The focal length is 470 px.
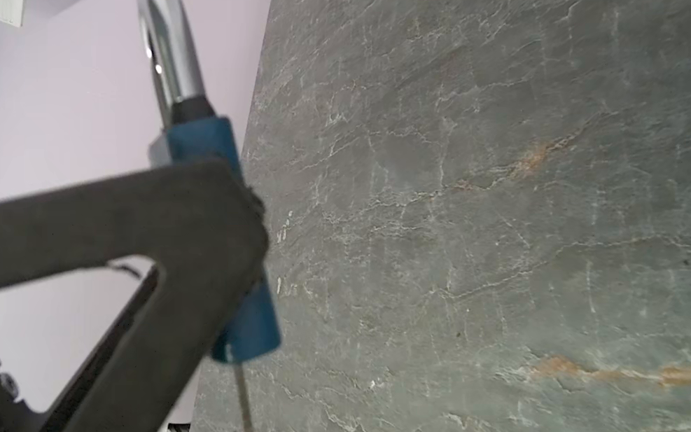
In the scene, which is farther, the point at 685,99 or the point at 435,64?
the point at 435,64

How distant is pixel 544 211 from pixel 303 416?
247 millimetres

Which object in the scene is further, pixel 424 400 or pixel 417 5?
pixel 417 5

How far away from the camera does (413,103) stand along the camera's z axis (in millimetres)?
361

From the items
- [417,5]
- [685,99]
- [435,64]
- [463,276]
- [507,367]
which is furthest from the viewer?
[417,5]

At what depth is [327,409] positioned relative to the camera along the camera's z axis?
376 mm

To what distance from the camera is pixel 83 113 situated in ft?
1.793

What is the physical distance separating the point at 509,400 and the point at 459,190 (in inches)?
4.51

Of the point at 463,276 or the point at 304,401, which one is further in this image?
the point at 304,401

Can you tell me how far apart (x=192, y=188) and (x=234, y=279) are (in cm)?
1.3

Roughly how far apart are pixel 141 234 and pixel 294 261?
402 millimetres

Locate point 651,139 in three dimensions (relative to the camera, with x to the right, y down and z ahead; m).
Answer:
(0.129, -0.032, 0.234)

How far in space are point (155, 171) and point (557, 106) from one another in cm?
25.5

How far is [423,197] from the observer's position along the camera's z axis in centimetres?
33.6

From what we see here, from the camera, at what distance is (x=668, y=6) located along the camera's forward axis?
0.781ft

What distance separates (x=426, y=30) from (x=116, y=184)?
342mm

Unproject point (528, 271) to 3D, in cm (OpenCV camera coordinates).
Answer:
(9.1, 2.6, 26.7)

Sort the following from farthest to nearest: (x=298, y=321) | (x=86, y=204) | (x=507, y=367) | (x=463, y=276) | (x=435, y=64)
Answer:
(x=298, y=321), (x=435, y=64), (x=463, y=276), (x=507, y=367), (x=86, y=204)

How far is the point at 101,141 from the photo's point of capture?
22.01 inches

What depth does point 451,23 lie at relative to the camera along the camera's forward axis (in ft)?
1.130

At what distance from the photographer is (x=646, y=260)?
0.746ft

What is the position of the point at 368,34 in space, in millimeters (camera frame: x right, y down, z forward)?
(17, -150, 423)

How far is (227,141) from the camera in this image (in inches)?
2.83
